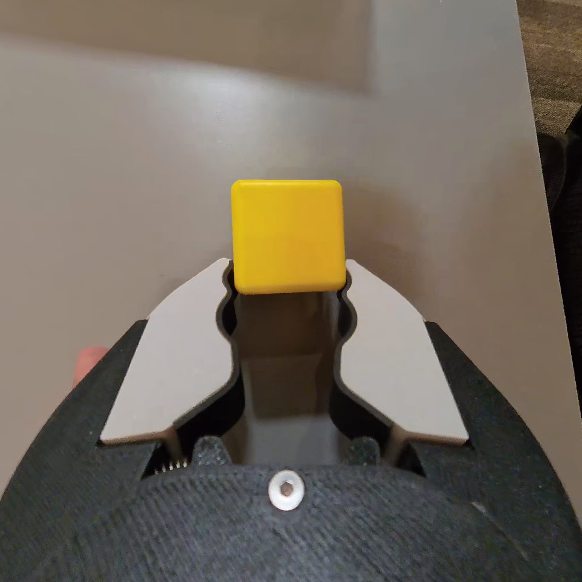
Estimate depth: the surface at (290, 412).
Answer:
approx. 0.140 metres
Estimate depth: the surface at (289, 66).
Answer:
approx. 0.178 metres
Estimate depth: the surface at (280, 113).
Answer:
approx. 0.171 metres
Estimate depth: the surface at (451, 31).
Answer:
approx. 0.199 metres
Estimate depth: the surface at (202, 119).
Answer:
approx. 0.164 metres
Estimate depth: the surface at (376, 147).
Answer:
approx. 0.174 metres
